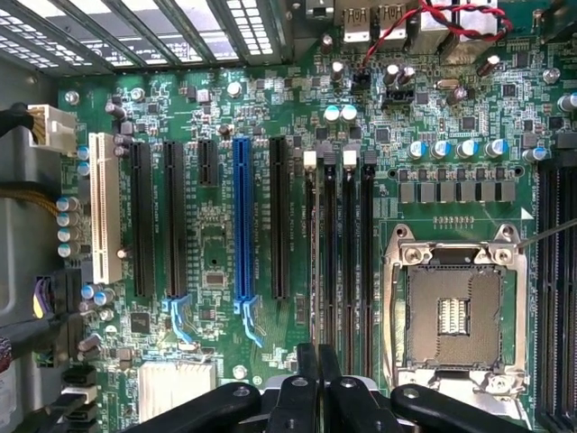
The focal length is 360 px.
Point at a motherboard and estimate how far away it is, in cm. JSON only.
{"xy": [267, 209], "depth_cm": 20.5}
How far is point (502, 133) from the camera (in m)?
0.190
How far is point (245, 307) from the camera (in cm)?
19.4
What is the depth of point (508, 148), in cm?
19.0
